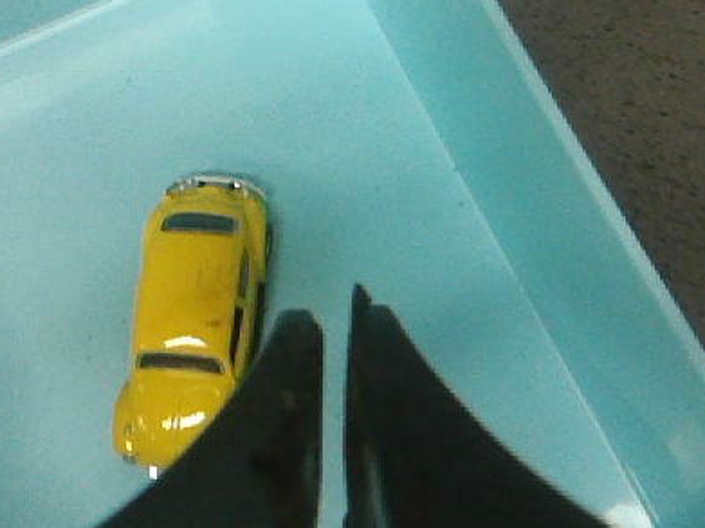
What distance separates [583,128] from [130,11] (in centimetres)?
18.8

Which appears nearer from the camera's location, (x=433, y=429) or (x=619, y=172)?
(x=433, y=429)

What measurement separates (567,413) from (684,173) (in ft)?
0.344

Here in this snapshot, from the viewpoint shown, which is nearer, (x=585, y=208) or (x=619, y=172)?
(x=585, y=208)

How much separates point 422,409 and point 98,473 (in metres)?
0.264

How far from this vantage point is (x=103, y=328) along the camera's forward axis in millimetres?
333

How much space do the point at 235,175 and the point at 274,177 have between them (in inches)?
0.60

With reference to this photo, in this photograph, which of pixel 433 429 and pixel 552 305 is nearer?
pixel 433 429

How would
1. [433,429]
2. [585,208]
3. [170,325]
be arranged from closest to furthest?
[433,429]
[585,208]
[170,325]

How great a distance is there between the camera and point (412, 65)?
34.4 cm

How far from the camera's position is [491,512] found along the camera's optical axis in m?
0.069

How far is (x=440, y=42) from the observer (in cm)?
30.2

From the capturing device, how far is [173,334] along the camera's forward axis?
0.982 feet

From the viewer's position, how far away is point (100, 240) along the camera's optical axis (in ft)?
1.108

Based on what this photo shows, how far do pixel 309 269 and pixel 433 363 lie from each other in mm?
57

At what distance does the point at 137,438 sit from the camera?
1.000 feet

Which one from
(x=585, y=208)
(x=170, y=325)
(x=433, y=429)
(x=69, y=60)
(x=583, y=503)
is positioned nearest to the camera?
(x=433, y=429)

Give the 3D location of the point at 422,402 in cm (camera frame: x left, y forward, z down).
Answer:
(-0.7, 8.9, 1.3)

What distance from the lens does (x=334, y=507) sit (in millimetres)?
115

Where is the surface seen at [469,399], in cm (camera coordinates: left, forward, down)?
(-4.2, 32.8, 4.8)

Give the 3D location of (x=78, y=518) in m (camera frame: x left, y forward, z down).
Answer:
(0.096, 0.323, 0.088)

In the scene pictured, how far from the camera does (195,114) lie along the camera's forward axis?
0.345 m

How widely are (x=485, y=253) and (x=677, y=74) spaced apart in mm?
109
